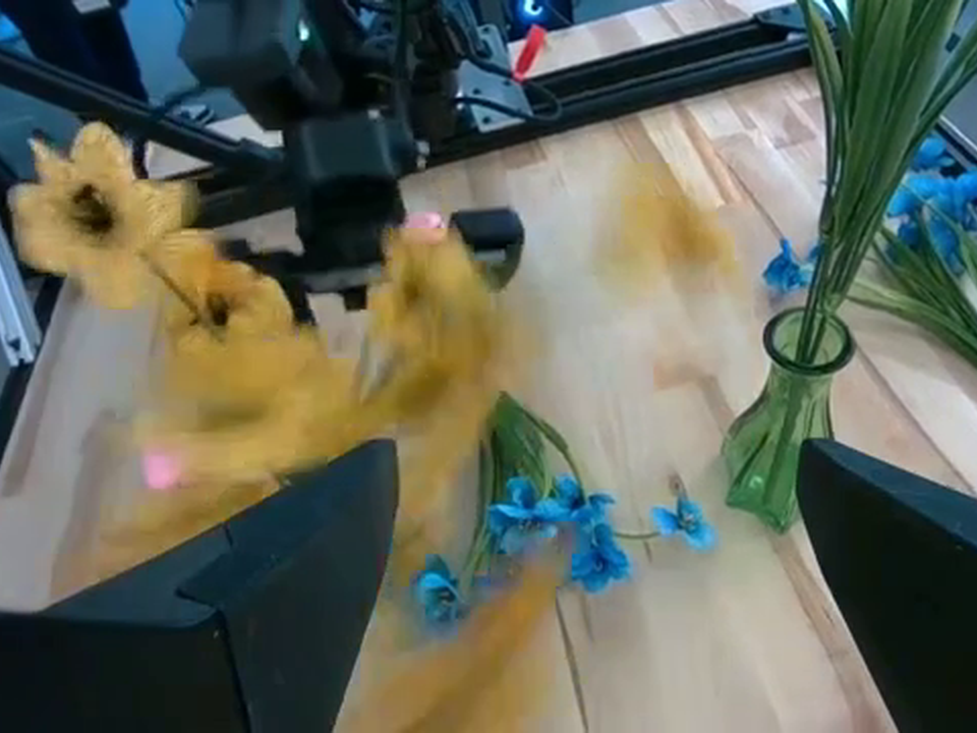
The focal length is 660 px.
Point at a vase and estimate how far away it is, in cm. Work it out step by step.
Position in the image: (788, 416)
Endpoints: (752, 404), (830, 432)
Span in the image = sqrt((830 - 752)^2 + (432 - 404)^2) = 83 px
True span: about 4.0 cm
Depth = focal length * true span / span in the image = 660 * 4.0 / 83 = 31.8 cm
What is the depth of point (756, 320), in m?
0.443
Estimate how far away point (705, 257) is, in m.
0.485
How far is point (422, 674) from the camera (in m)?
0.339
